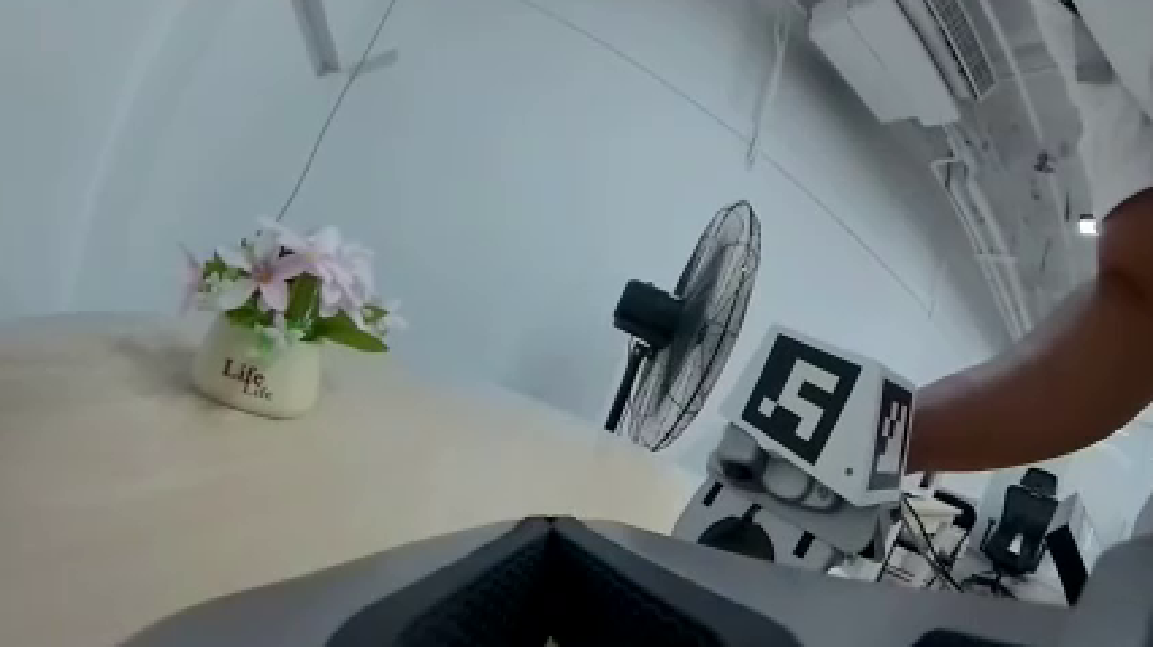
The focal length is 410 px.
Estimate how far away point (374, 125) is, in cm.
140.9
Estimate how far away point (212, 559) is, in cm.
17.0
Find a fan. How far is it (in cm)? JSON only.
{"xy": [686, 334], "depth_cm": 110.6}
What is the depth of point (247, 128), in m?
0.894
